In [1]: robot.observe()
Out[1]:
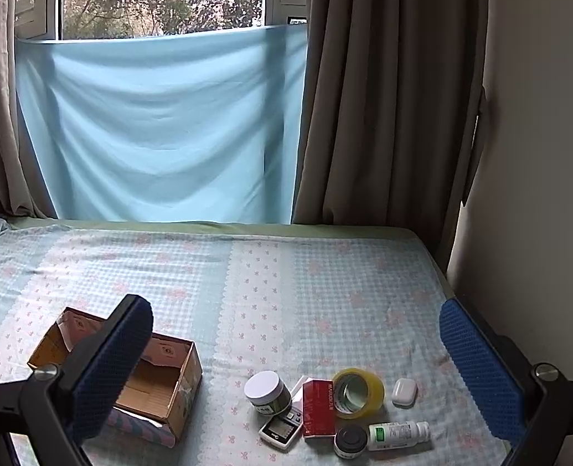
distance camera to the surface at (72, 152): 46.8 inches
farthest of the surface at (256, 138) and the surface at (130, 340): the surface at (256, 138)
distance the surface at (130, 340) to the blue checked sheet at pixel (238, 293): 29.5 inches
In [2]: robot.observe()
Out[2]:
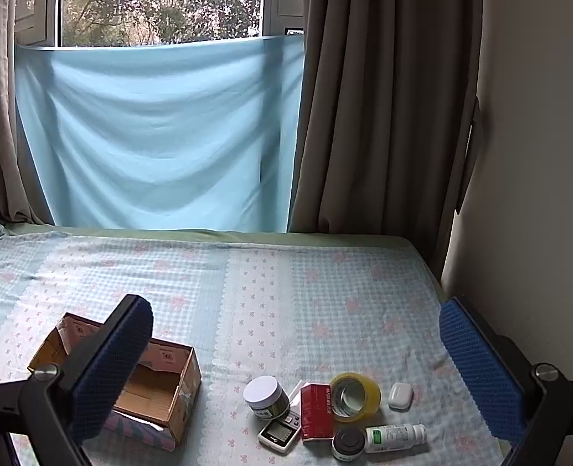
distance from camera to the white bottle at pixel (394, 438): 19.0 inches
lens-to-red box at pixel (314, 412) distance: 21.0 inches
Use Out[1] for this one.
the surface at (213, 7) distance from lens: 38.4 inches
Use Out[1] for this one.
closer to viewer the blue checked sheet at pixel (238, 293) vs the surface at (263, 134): the blue checked sheet at pixel (238, 293)
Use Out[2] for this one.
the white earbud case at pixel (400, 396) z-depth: 23.0 inches
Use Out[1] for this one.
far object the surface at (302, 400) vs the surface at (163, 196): the surface at (163, 196)
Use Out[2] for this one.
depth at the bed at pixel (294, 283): 35.7 inches
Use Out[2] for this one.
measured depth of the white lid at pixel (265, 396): 21.4 inches
